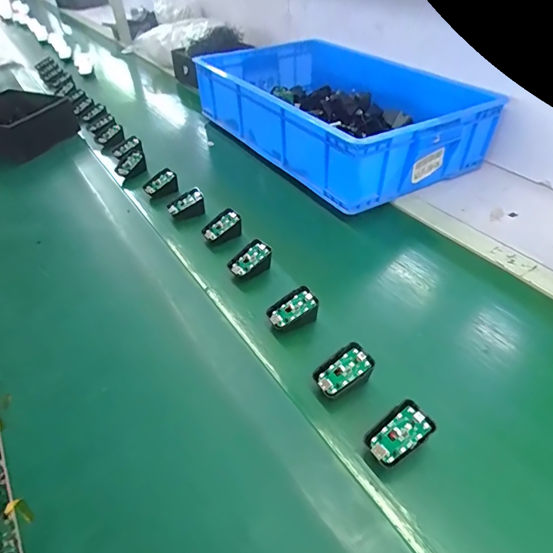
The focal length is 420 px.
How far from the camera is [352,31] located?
4.081ft

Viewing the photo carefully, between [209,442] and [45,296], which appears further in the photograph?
[45,296]

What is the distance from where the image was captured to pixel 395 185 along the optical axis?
2.578ft

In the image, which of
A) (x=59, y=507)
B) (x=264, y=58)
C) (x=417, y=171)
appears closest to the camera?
(x=59, y=507)

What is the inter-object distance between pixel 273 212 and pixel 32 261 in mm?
529

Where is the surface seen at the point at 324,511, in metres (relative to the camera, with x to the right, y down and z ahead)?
(0.047, 0.227, 0.406)

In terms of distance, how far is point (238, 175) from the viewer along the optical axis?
1037 millimetres

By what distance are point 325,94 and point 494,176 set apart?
0.482 m

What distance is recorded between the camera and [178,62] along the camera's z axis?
57.33 inches

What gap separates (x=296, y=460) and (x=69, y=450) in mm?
256

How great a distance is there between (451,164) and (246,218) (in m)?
0.478

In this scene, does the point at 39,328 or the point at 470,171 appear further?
the point at 470,171

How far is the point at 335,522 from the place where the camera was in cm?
39.7

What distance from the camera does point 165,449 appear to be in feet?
1.545

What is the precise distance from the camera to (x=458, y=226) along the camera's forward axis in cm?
74.6

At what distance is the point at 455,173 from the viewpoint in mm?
879

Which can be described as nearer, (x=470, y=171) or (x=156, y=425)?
(x=156, y=425)

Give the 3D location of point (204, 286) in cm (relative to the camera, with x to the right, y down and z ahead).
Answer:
(-11.2, 1.6, 65.5)

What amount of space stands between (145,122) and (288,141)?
20.31 inches

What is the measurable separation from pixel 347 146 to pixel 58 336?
0.536 metres

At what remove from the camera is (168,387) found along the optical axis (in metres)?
0.528

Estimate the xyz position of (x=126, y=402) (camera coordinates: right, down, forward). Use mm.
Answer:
(-184, 155, 517)

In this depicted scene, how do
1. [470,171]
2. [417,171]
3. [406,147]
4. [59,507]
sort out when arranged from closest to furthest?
[59,507] < [406,147] < [417,171] < [470,171]
